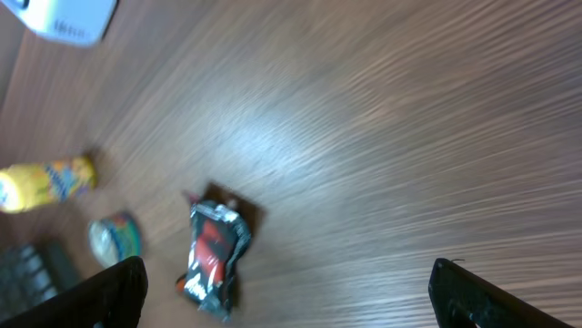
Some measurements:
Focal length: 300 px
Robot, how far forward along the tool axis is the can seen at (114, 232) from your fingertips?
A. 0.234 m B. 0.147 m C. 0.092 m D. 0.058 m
A
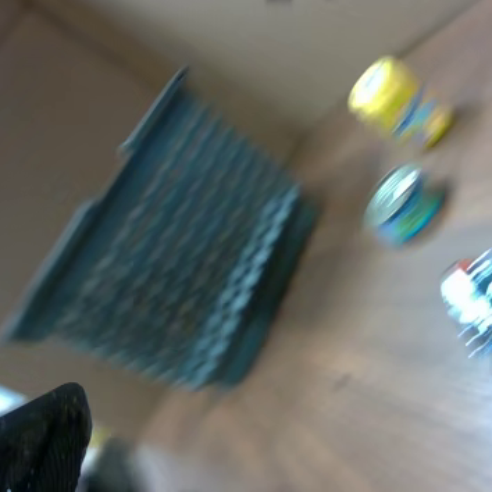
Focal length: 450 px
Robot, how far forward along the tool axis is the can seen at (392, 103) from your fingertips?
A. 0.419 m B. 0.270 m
A
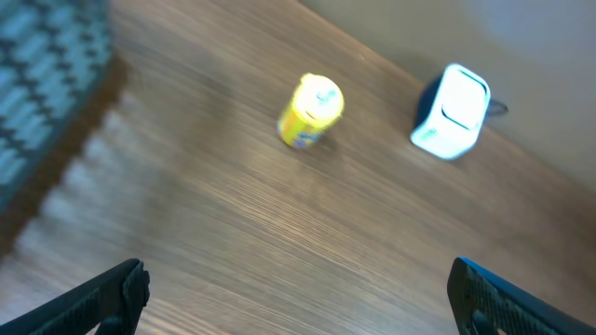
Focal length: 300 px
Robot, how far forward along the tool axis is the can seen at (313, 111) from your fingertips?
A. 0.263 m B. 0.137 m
A
